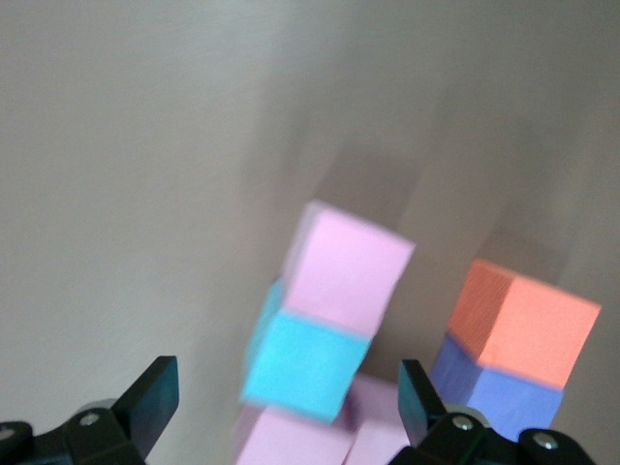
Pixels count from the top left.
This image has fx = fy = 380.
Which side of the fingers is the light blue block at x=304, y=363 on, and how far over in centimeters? right 0.5 centimeters
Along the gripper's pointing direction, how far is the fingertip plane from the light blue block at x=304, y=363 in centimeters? approximately 5.7 centimeters
